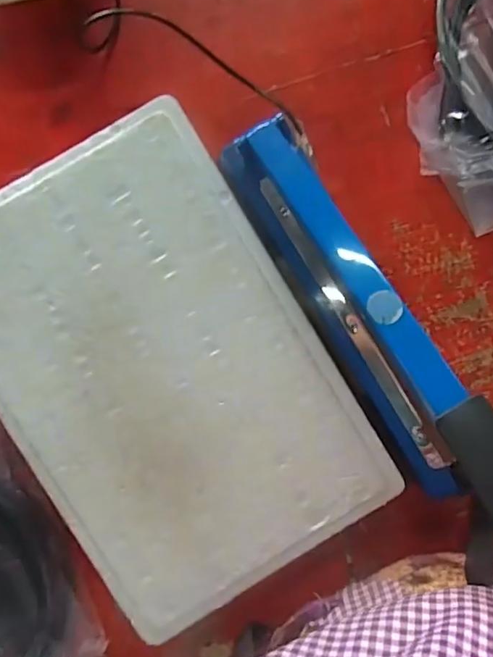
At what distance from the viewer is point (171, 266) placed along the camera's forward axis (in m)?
0.496

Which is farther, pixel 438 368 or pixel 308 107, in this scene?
pixel 308 107

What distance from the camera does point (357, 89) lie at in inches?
21.27

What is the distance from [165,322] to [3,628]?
336 millimetres

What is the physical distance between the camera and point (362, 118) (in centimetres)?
54.4

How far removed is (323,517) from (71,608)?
0.271 metres

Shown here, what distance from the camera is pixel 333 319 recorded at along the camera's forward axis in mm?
493

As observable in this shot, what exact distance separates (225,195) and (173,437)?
0.225m

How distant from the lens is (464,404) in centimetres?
34.8

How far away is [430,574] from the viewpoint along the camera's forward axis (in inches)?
17.79

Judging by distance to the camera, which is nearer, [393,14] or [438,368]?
[438,368]

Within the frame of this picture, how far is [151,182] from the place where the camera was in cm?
49.0

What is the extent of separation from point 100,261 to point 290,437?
0.236 m

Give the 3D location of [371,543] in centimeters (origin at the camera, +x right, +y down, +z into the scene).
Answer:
(13.3, 22.6, 57.2)

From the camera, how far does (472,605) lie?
35.8 cm

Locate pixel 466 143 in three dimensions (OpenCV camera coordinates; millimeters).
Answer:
(223, -187, 524)

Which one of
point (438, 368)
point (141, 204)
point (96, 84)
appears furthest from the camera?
point (96, 84)

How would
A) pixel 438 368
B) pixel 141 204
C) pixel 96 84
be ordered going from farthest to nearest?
1. pixel 96 84
2. pixel 141 204
3. pixel 438 368

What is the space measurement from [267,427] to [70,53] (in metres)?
0.415

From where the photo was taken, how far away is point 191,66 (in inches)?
20.65

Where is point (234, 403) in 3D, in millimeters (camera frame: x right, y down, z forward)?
(-10, 68, 501)

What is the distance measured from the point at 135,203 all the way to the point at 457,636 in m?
0.412

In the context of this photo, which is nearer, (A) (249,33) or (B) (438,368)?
(B) (438,368)
